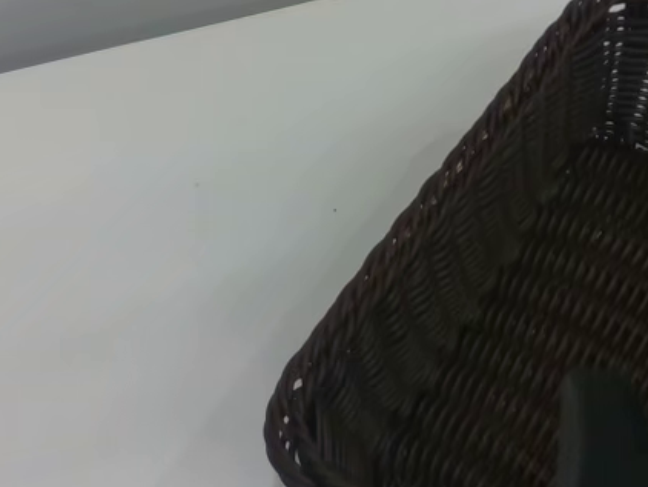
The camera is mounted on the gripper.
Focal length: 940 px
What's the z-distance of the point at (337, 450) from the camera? 43.1 cm
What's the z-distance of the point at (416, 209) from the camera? 44.4 cm
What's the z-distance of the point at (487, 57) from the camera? 63.1 cm
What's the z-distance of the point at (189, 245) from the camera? 57.5 cm
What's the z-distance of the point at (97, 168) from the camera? 60.7 cm
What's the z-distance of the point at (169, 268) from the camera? 56.8 cm
